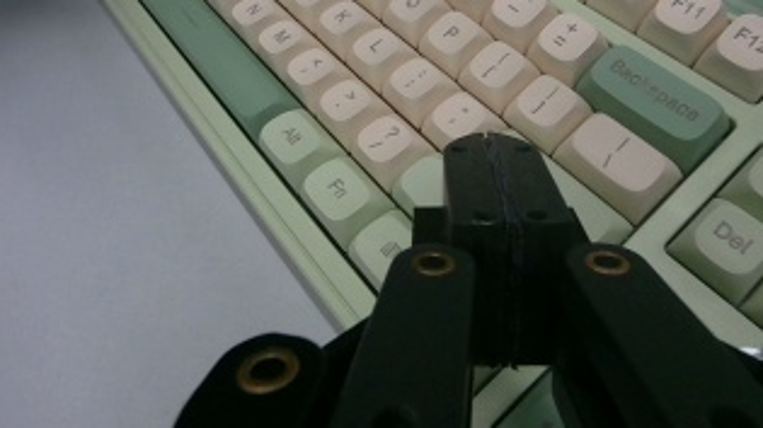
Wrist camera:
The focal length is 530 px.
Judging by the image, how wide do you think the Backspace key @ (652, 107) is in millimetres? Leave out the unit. 18
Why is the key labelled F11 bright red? The F11 key isn't red; it is a pale cream colour.
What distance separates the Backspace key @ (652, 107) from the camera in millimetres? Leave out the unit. 131
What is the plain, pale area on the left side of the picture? A flat greyish-white surface
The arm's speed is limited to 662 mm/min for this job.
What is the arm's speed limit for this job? 662 mm/min
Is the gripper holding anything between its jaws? No, its jaws are closed together with nothing visible between them.
